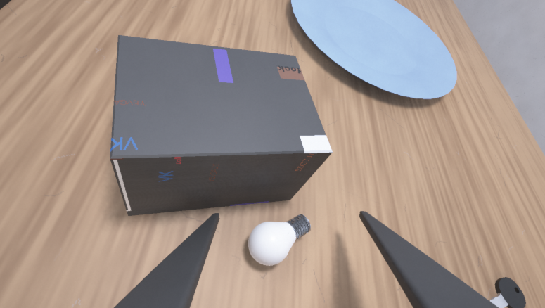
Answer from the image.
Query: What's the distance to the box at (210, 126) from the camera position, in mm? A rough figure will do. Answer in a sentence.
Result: It's 121 millimetres away.
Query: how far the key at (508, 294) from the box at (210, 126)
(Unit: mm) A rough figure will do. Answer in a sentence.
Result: I get 234 millimetres.
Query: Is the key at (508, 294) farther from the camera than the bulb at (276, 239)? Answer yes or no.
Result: Yes
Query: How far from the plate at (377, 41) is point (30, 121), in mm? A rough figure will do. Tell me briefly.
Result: Looks like 339 millimetres.
